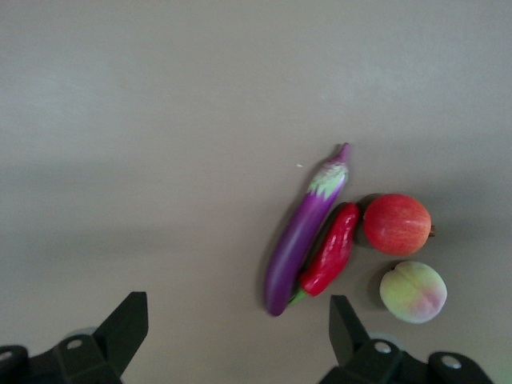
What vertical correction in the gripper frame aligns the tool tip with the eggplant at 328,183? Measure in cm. 5.8 cm up.
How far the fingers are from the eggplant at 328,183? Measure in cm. 24.7 cm.
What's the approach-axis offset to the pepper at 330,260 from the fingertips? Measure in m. 0.236 m.
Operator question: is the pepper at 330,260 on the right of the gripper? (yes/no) Yes.
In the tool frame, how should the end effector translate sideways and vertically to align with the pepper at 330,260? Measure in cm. 10.3 cm right, then 4.3 cm down.
